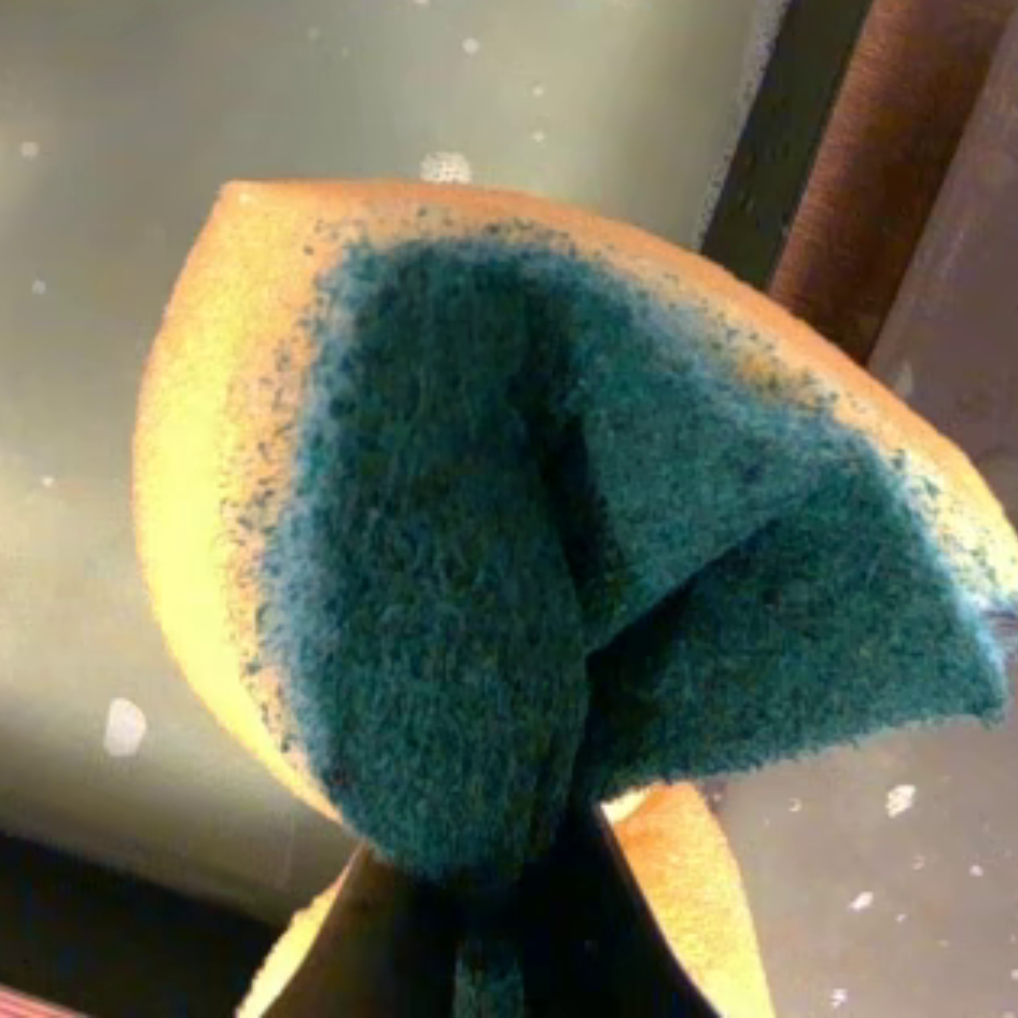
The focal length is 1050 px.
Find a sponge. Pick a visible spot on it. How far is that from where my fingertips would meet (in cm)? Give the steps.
Where the fingertips would meet: at (488, 810), depth: about 9.5 cm
Sponge: at (573, 554), depth: about 8.2 cm
Forward = object depth - fingertip depth = 8.2 - 9.5 = -1.3 cm
Right of the fingertips: about 0.7 cm
Down from the fingertips: about -2.5 cm
Straight-line distance = sqrt(forward^2 + right^2 + down^2) = sqrt((-1.3)^2 + 0.7^2 + (-2.5)^2) = 2.9 cm
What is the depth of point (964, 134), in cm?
21.9
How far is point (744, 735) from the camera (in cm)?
8.3
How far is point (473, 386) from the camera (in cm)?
7.7
